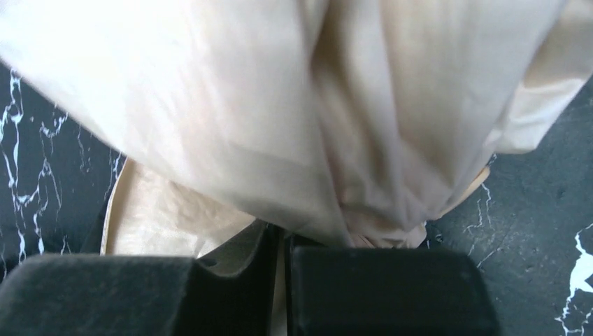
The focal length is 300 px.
Which is farther away in this picture, the spot at [455, 155] or the spot at [31, 239]?
The spot at [31, 239]
What is the distance between the camera and the spot at [419, 14]?
~3.6 inches
Which of the spot at [498, 253] or the spot at [90, 208] is the shorter distance from the camera?
The spot at [498, 253]
Need the camera-distance difference: the spot at [68, 159] minus the spot at [426, 284].
~8.0 inches
